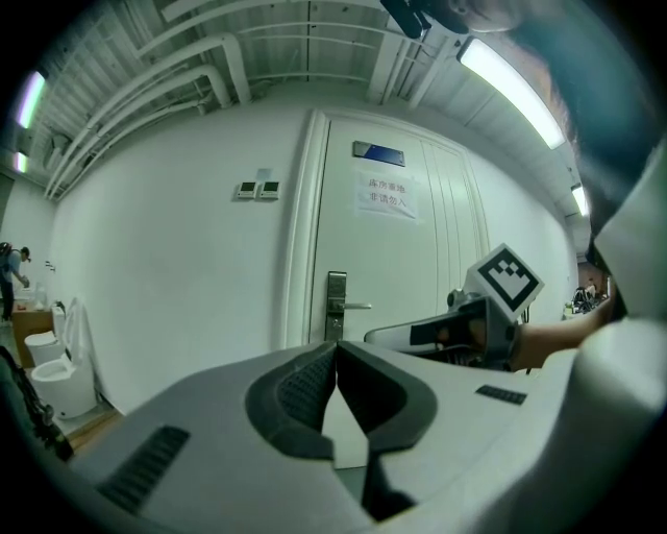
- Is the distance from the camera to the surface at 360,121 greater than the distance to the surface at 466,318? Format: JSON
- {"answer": true}
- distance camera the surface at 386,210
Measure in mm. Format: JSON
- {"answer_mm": 664}
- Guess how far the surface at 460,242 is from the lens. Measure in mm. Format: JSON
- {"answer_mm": 690}
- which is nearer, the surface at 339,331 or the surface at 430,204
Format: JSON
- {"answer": "surface at 339,331"}
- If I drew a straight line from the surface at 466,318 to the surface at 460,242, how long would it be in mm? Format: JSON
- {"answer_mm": 802}
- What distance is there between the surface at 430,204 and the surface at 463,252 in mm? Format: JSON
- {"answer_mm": 302}
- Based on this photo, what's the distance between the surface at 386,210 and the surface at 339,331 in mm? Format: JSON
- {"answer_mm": 550}
